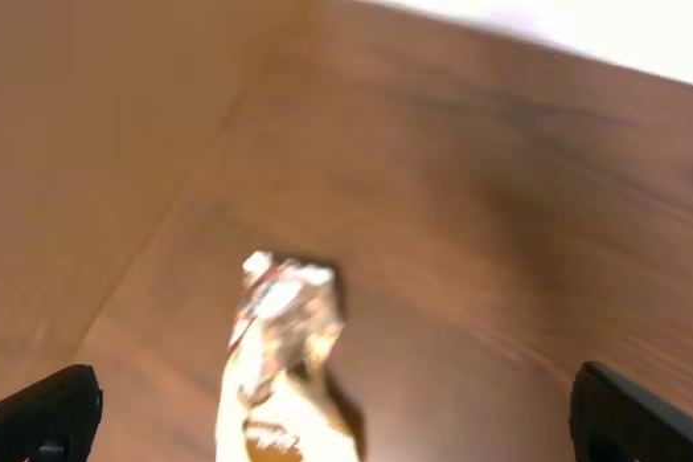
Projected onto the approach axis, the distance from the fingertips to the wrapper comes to 208 millimetres.
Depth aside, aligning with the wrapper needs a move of 18 millimetres to the left and 270 millimetres down.
